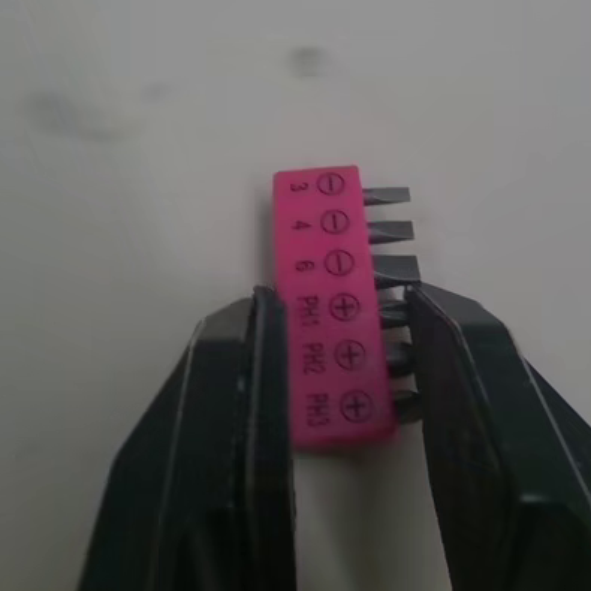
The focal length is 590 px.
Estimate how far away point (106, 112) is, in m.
0.134
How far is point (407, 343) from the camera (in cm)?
9.7
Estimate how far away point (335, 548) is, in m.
0.095
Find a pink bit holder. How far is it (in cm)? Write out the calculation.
Position in the image: (326, 235)
Edge pixels: (315, 168), (345, 446)
Size in pixels = √((345 - 315)² + (446 - 168)²) = 280 px
Real size ≈ 4.8 cm
Depth = focal length × real size / size in pixels = 590 × 4.8 / 280 = 10.1 cm
